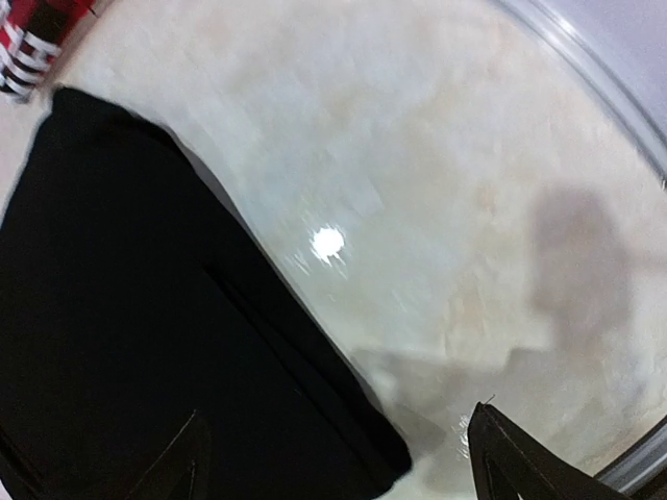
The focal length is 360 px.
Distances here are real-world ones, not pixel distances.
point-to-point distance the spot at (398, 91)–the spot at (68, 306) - 11 inches
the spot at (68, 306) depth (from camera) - 9 inches
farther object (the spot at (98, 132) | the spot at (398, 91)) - The spot at (98, 132)
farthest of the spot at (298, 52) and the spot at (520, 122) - The spot at (298, 52)
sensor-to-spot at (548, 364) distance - 5 inches
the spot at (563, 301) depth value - 5 inches
